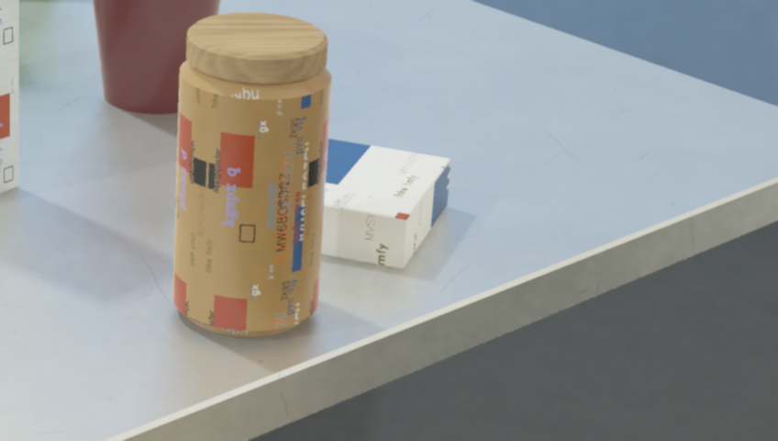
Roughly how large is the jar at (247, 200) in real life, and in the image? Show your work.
Actual size ≈ 15.3 cm
Edges: (240, 335), (259, 13)
Size in pixels = √((259 - 240)² + (335 - 13)²) = 323 px
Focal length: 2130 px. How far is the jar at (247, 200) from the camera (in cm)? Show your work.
Distance = focal length · actual size / size in pixels = 2130 · 15.3 / 323 = 100.9 cm
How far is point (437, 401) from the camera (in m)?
2.942
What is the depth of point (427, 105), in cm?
133.1
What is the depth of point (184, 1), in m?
1.251
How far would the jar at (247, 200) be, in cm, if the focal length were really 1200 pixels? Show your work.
Distance = focal length · actual size / size in pixels = 1200 · 15.3 / 323 = 56.8 cm
